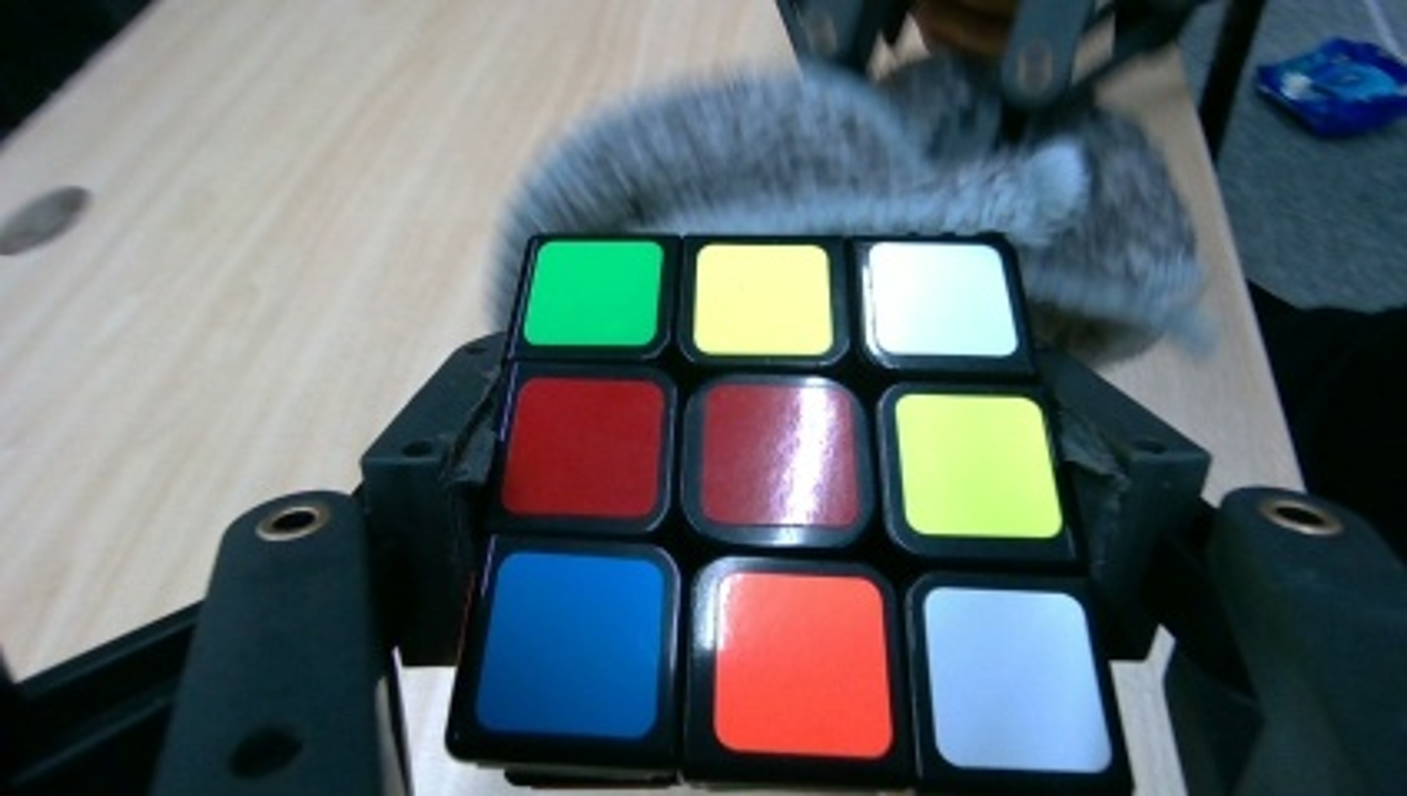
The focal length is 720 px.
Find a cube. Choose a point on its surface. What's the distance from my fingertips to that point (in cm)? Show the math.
Where the fingertips would meet: pixel (767, 411), depth ≈ 11.2 cm
Cube: pixel (781, 499), depth ≈ 7.5 cm
Forward = object depth - fingertip depth = 7.5 - 11.2 = -3.7 cm
Right of the fingertips ≈ -0.2 cm
Down from the fingertips ≈ 0.8 cm
Distance = sqrt(forward^2 + right^2 + down^2) = sqrt((-3.7)^2 + (-0.2)^2 + 0.8^2) = 3.8 cm
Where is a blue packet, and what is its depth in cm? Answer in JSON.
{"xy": [1335, 84], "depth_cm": 108.4}
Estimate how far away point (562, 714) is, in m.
0.065
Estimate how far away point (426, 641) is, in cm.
7.7
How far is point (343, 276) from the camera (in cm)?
28.9
